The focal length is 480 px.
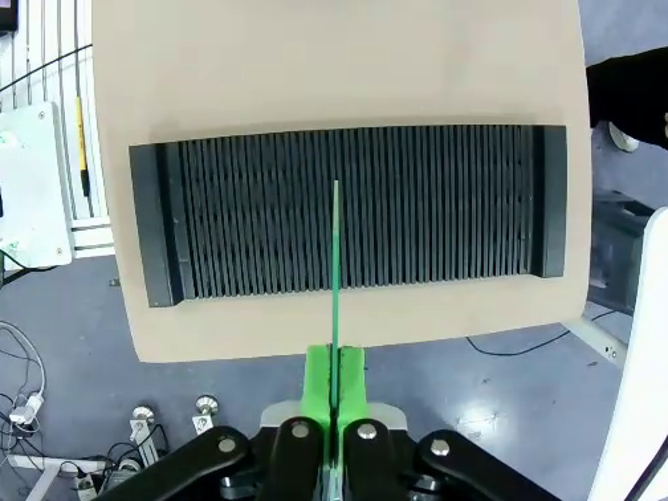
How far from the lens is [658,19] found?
4.420 feet

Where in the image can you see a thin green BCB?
(335, 260)

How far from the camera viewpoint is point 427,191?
0.517 meters

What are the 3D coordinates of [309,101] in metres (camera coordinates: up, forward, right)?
(0.165, 0.506, -0.027)

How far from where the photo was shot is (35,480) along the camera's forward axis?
5.326ft

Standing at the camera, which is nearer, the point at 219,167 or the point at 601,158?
the point at 219,167

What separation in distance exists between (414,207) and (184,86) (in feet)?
0.954

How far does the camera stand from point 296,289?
0.531 m

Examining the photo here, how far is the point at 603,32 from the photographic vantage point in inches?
53.30

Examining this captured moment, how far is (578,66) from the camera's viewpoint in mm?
514

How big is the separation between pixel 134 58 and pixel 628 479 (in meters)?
1.044

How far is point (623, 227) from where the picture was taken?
3.715 ft

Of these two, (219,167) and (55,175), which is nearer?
(219,167)

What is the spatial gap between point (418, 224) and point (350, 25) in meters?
0.237

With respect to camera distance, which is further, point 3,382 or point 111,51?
point 3,382

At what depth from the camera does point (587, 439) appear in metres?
1.778

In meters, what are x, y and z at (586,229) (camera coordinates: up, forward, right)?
(0.026, 0.561, 0.331)

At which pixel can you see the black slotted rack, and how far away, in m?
(235, 214), 0.507 m

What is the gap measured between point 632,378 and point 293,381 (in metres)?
1.148
